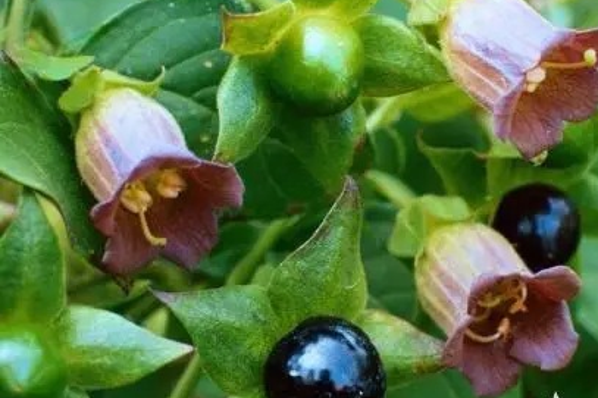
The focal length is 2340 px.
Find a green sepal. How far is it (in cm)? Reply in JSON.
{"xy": [325, 268], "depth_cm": 29.8}
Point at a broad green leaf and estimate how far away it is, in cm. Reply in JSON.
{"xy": [174, 52], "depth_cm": 32.1}
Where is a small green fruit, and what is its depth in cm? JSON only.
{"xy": [318, 65], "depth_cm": 29.7}
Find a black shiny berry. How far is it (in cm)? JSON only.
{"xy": [325, 379], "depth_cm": 29.2}
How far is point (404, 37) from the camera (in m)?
0.301
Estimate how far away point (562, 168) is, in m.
0.328
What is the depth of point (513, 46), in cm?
30.0
